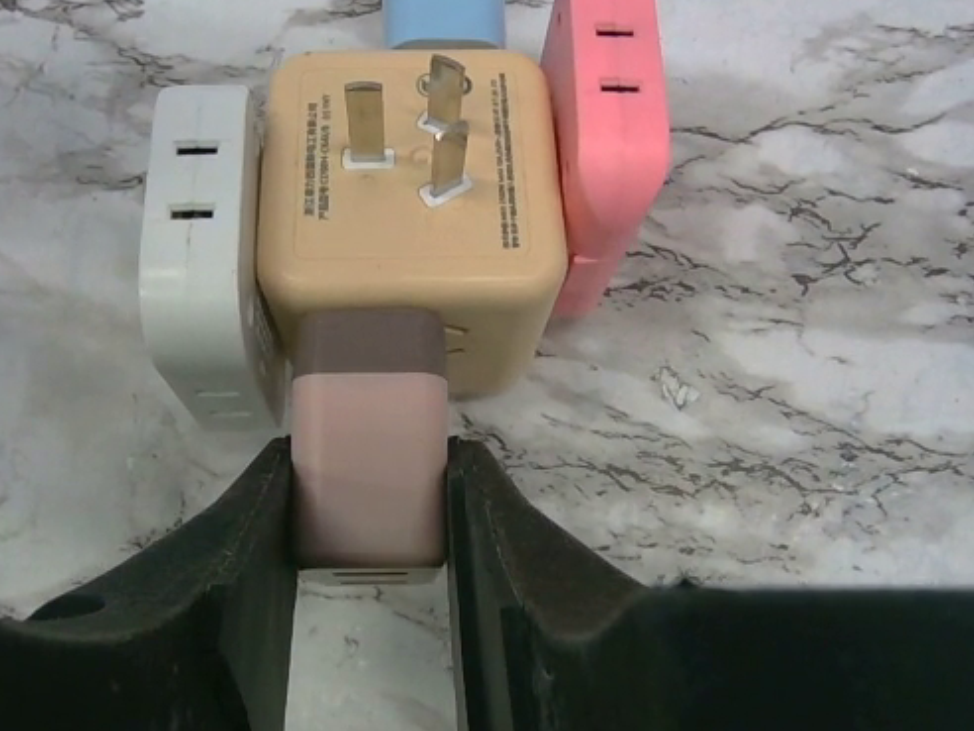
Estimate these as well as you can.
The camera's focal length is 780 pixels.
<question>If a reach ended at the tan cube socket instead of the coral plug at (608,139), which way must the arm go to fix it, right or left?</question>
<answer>Right</answer>
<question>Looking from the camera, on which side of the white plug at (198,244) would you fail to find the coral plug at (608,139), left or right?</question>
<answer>Left</answer>
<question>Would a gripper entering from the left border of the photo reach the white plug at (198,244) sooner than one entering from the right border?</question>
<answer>Yes</answer>
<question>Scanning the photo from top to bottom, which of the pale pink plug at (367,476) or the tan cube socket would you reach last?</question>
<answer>The pale pink plug</answer>
